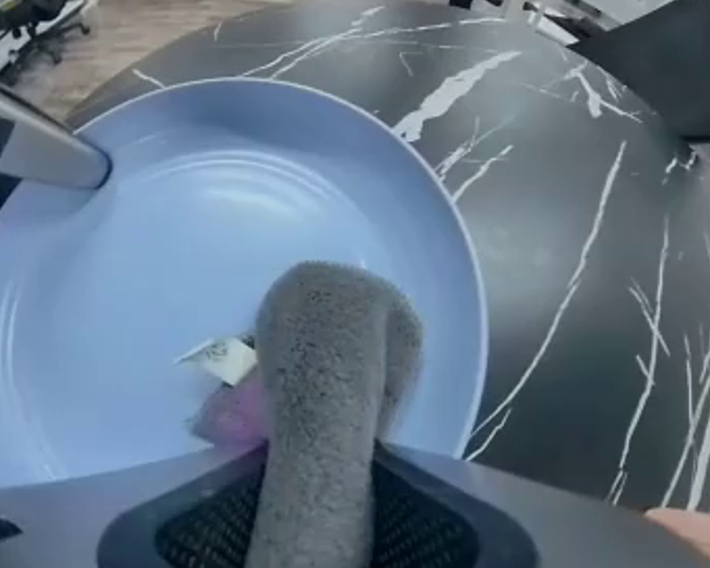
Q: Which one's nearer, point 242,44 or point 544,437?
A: point 544,437
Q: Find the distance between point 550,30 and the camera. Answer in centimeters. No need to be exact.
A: 95 cm
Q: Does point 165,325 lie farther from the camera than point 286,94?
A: nope
